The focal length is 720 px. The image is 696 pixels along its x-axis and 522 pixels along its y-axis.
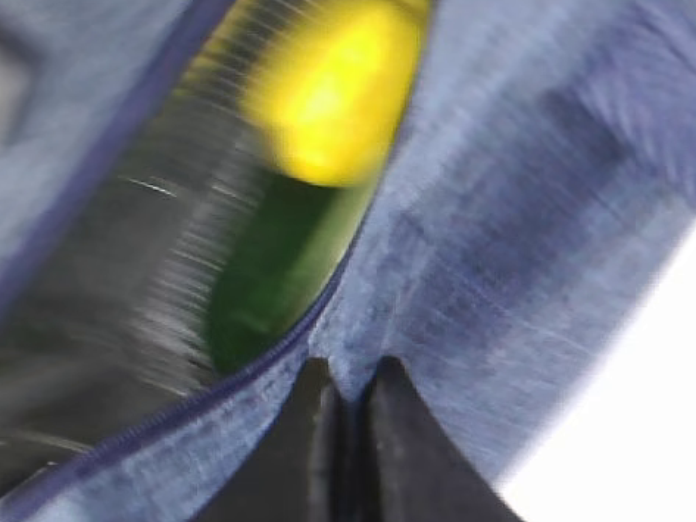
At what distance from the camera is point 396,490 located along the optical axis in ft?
0.272

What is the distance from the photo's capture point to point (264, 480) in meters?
0.082

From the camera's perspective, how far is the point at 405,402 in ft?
0.330

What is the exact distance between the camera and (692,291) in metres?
0.243

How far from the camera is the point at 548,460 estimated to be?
26.6cm

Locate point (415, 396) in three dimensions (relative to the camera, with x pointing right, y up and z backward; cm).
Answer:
(1.0, -1.9, -10.3)

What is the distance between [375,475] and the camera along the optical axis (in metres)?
0.091

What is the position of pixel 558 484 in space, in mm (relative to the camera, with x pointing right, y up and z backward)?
(77, -82, -265)

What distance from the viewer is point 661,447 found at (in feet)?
0.814

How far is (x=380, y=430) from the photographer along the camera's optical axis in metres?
0.094

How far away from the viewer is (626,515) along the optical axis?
0.253 metres
